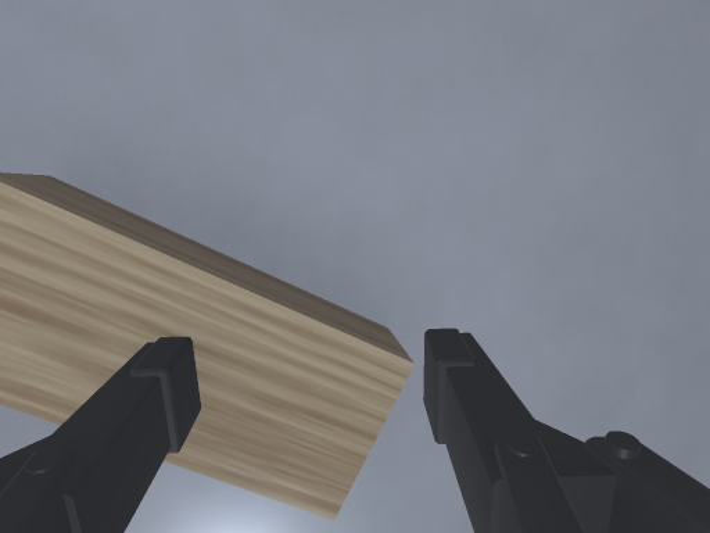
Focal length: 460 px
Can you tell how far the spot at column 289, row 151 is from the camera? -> Approximately 15.1 centimetres.
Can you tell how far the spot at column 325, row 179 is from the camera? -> Approximately 15.4 centimetres.
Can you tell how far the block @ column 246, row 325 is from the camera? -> Approximately 12.3 centimetres.
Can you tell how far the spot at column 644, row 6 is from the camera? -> Approximately 16.0 centimetres.
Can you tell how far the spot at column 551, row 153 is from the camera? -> Approximately 16.4 centimetres.
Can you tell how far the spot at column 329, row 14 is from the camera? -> Approximately 14.6 centimetres.
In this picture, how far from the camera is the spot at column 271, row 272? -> Approximately 15.6 centimetres.
